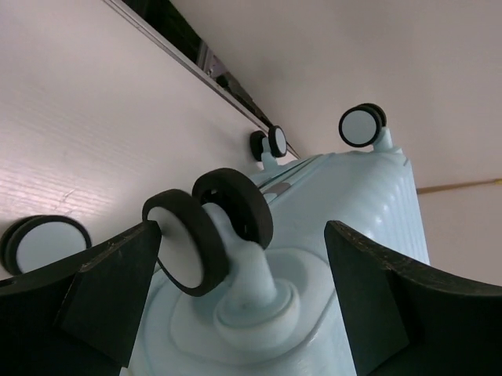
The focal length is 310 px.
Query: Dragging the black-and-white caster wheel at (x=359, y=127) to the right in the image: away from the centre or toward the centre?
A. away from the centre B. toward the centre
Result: A
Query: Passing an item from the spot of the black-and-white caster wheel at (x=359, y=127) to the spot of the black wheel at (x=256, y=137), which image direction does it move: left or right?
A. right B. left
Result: B
